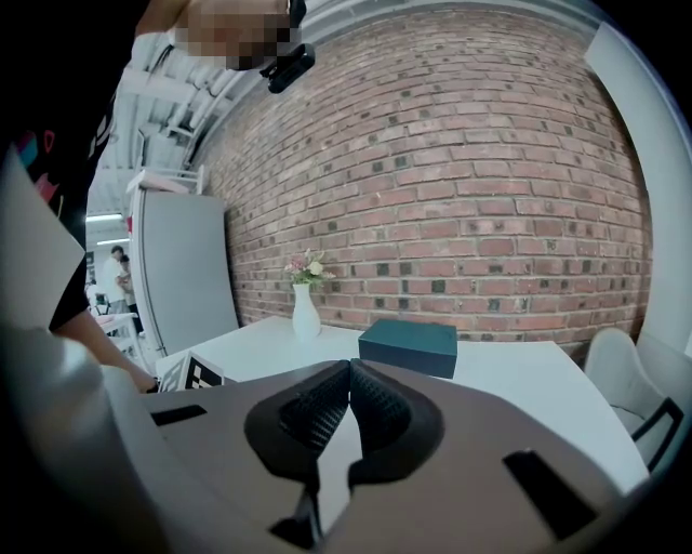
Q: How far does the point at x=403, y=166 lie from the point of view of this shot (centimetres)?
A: 47.1
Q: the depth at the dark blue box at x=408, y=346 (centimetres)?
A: 36.4
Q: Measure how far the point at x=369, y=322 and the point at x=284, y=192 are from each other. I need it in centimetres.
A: 72.4
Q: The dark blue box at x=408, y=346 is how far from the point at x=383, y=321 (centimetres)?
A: 16.4
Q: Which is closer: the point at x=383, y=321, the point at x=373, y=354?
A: point at x=373, y=354
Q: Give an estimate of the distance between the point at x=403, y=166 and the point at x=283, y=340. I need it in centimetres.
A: 76.9
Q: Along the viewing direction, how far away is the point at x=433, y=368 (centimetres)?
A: 32.7
